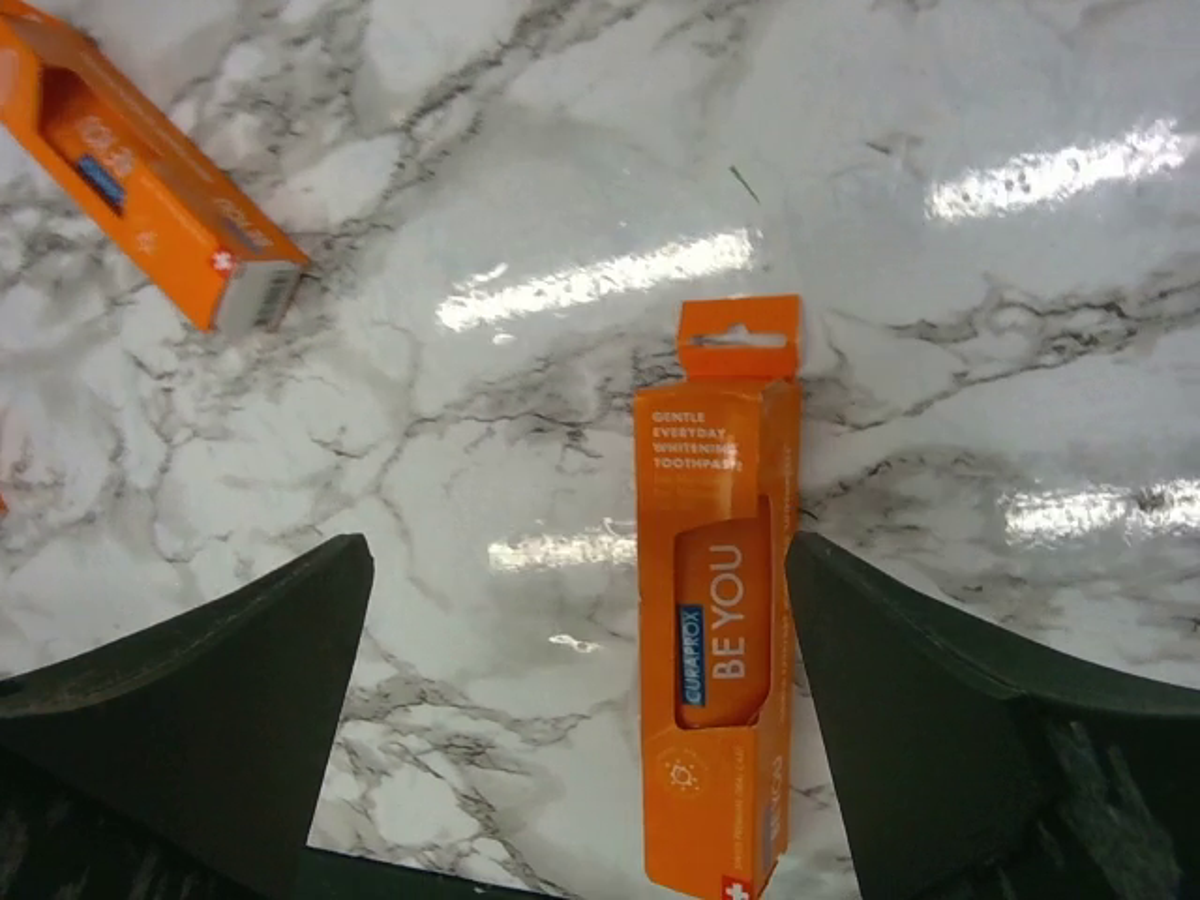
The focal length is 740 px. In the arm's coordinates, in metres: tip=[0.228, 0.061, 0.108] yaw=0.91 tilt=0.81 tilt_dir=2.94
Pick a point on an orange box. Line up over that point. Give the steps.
Orange box: at (173, 210)
Where the gripper would land: (680, 487)
Offset right in the image ≈ -0.189 m
Offset up in the image ≈ 0.087 m
Image right, in the arm's axes = (cos(yaw), sin(yaw)) = (cos(0.91), sin(0.91)) = (0.614, 0.790)
Image up, in the arm's axes = (-sin(yaw), cos(yaw)) = (-0.790, 0.614)
Move = offset right × image right + offset up × image up = -0.189 × (0.614, 0.790) + 0.087 × (-0.790, 0.614) = (-0.185, -0.096) m
Goal = tip + move = (0.228, 0.061) + (-0.185, -0.096) = (0.043, -0.035) m
Length of the move = √((-0.185)² + (-0.096)²) = 0.208 m
Already lined up (within 0.02 m)? 0.208 ≥ 0.02, so no
